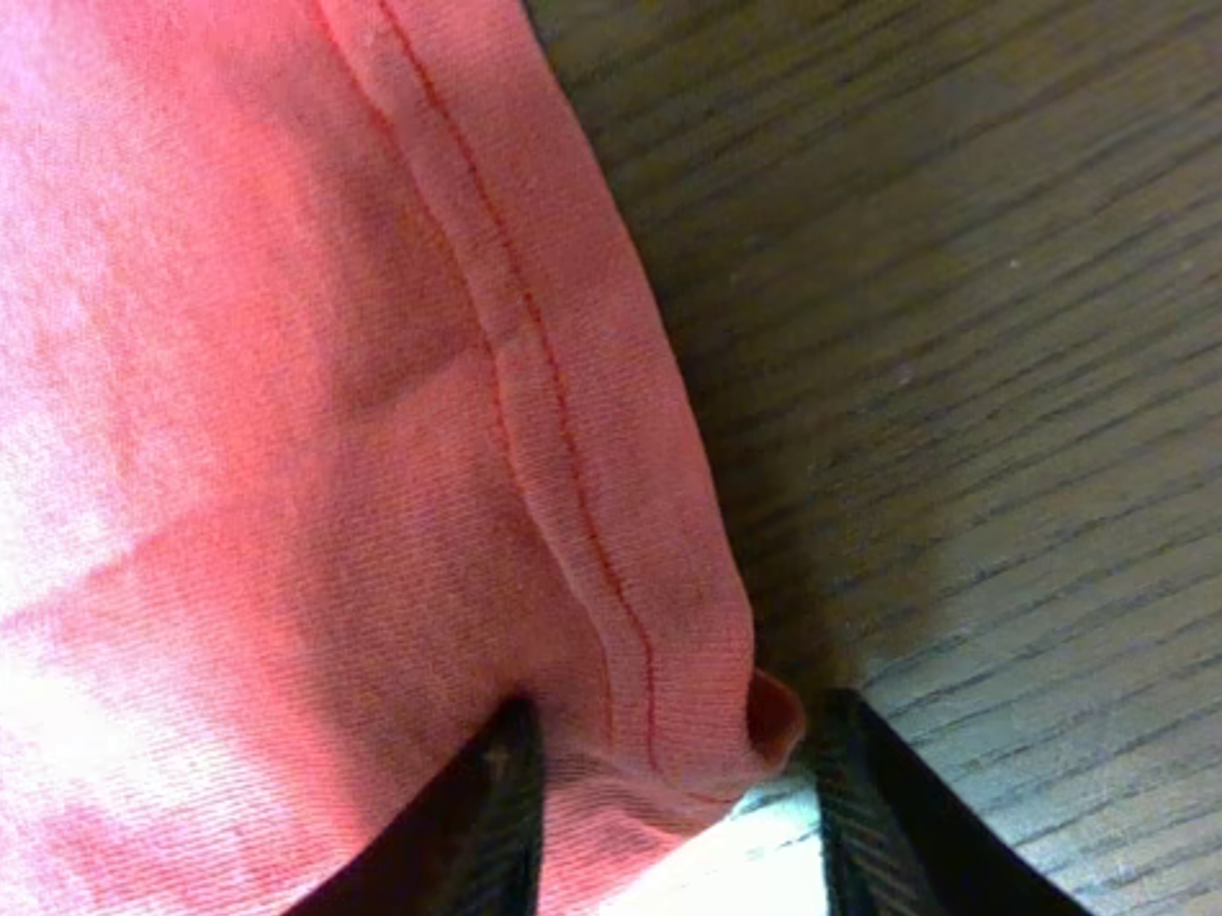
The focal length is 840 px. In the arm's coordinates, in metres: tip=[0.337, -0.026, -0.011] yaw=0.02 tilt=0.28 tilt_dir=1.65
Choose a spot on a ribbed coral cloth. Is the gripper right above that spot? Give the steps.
Ribbed coral cloth: pixel (289, 503)
Spot straight below the gripper: (672, 765)
Gap right in the picture: about -0.042 m
Gap up in the picture: about 0.030 m
Picture right, in the arm's axes = (cos(yaw), sin(yaw)) = (cos(0.02), sin(0.02)) = (1.000, 0.020)
Picture up, in the arm's axes = (-sin(yaw), cos(yaw)) = (-0.020, 1.000)
Move = gap right * picture right + gap up * picture up = -0.042 * (1.000, 0.020) + 0.030 * (-0.020, 1.000) = (-0.043, 0.029) m
Goal = tip + move = (0.337, -0.026) + (-0.043, 0.029) = (0.294, 0.003) m
Distance to move = sqrt((-0.043)^2 + 0.029^2) = 0.052 m
Lined up (within 0.02 m)? 0.052 >= 0.02, so no
